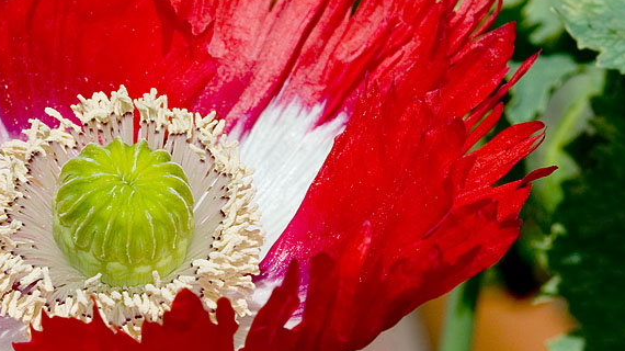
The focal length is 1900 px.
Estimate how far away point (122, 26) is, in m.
0.239
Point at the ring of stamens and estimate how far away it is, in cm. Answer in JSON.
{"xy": [31, 215], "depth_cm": 25.0}
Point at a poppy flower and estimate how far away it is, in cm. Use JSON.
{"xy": [117, 168], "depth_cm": 23.6}
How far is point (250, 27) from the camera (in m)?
0.240
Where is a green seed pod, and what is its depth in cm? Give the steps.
Location: (123, 213)
Edges: (82, 148), (162, 276)
Apparent size = √((162 − 82)² + (276 − 148)²) = 151 px
Actual size ≈ 1.9 cm
Depth = focal length × actual size ÷ apparent size = 1900 × 1.9 ÷ 151 = 23.9 cm
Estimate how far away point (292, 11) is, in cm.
23.8
